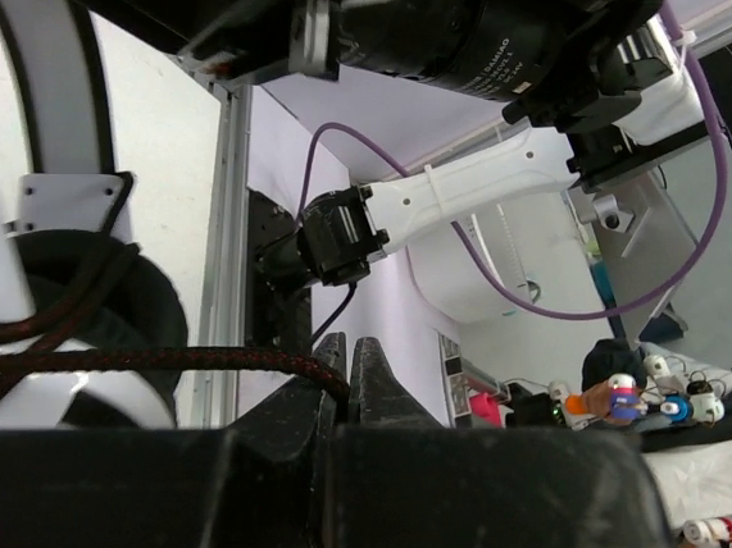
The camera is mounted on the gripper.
**Need to know if the point at column 373, row 296 is further from the camera than the point at column 659, row 460. Answer in JSON.**
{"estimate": false}

**How far does the camera sit from the point at column 458, row 202, in cm? No need to be exact. Answer in JSON.**
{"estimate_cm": 47}

**What's the camera depth reading for the point at column 568, row 343, in cm? No need to be exact. Answer in JSON.**
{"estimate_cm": 177}

**What's the depth to the point at column 182, row 26, in cm? No need to be exact. Answer in JSON.**
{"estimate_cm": 17}

**Estimate the true distance between the point at column 659, row 460 and the point at column 373, row 296. Answer in cm. No need to be exact. Answer in JSON.**
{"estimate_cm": 79}

**Camera-to-point at column 454, row 311 range, in cm? No need to be exact. Answer in JSON.**
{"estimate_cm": 97}

**depth of the point at column 727, row 242
Answer in cm. No need to be exact. Answer in JSON.**
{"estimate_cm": 214}

**Q: distance between the point at column 458, row 202 and the point at column 454, row 311, in cm? No need to be exact. Answer in JSON.**
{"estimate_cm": 52}

